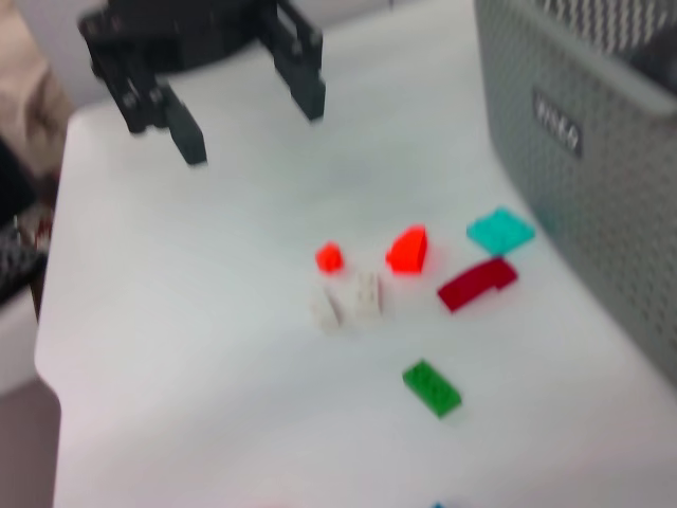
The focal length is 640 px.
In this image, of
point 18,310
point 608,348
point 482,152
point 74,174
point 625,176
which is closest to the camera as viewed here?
point 625,176

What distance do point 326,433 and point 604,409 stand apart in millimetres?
143

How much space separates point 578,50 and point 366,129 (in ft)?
1.018

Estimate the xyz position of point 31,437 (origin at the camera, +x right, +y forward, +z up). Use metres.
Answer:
(-0.349, 0.719, -0.199)

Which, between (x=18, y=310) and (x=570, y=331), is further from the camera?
(x=18, y=310)

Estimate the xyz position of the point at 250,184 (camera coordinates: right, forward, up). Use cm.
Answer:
(-8.2, 55.5, 6.4)

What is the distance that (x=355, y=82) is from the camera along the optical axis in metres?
0.660

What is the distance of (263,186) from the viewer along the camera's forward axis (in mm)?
548

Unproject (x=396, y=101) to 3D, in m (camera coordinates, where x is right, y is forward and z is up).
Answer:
(0.048, 0.610, 0.149)

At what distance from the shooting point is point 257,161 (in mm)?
582

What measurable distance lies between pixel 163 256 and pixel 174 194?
8.8 centimetres

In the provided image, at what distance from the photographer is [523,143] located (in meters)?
0.379

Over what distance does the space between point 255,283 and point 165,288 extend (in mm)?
71

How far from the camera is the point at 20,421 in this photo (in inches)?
27.60

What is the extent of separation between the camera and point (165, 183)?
1.927 feet

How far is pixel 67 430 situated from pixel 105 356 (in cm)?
5.7

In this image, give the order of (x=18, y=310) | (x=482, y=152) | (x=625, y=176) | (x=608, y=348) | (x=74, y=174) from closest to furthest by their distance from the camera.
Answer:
1. (x=625, y=176)
2. (x=608, y=348)
3. (x=482, y=152)
4. (x=74, y=174)
5. (x=18, y=310)

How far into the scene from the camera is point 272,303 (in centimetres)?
43.6

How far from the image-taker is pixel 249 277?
461mm

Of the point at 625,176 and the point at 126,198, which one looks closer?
the point at 625,176

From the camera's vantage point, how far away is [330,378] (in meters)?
0.374

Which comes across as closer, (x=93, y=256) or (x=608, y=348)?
(x=608, y=348)

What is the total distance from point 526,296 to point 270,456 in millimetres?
177
